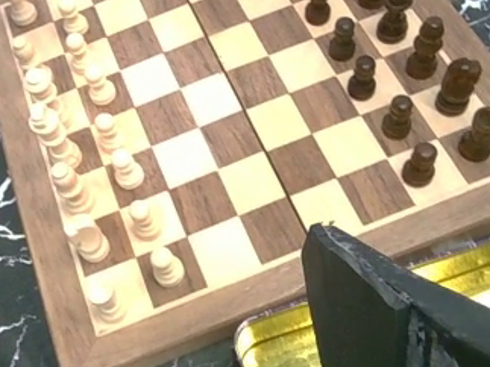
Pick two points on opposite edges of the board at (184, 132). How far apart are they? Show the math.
Real size ≈ 28.3 cm
Endpoints: (19, 198), (465, 23)
Size in pixels = sqrt((465 - 19)^2 + (198 - 23)^2) = 479 px
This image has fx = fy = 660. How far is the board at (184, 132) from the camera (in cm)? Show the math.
Depth = focal length * real size / size in pixels = 660 * 28.3 / 479 = 39.0 cm
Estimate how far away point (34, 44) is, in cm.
44.3
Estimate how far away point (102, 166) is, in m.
0.388
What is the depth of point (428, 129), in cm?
35.9
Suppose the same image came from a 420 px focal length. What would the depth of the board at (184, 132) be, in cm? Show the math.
Depth = focal length * real size / size in pixels = 420 * 28.3 / 479 = 24.8 cm
